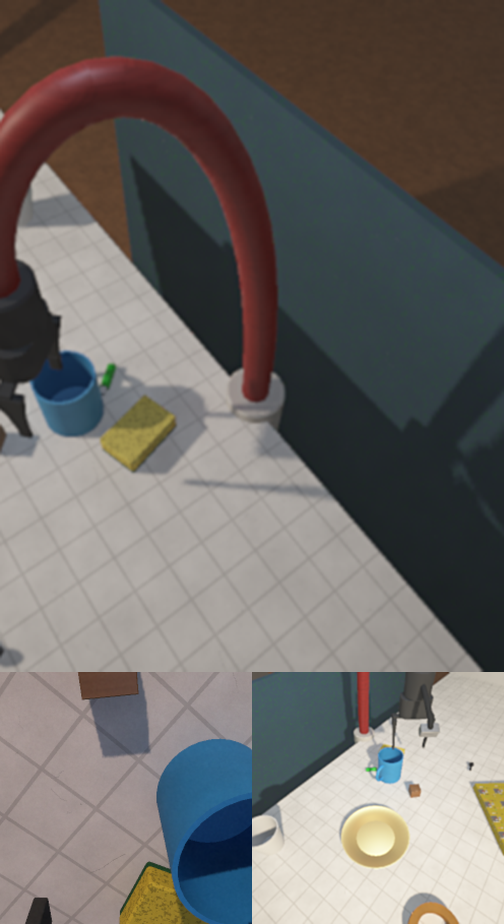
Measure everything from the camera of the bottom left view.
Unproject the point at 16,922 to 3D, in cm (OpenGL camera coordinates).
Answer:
(-9.9, -11.3, -31.8)

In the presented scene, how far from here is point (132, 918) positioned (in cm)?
27.8

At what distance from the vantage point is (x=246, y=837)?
0.269m

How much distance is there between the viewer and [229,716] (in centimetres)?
24.7

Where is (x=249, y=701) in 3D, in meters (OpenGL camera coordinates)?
(0.083, 0.065, -0.243)

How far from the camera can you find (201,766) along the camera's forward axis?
214mm

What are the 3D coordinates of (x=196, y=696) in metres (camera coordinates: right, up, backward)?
(0.047, 0.067, -0.241)

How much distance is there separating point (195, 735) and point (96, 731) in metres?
0.070

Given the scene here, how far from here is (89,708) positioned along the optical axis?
24.4cm

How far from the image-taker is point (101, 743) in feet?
0.832

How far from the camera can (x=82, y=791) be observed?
268mm

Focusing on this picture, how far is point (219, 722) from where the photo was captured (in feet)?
0.814

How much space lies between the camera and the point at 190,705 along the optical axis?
0.244 metres
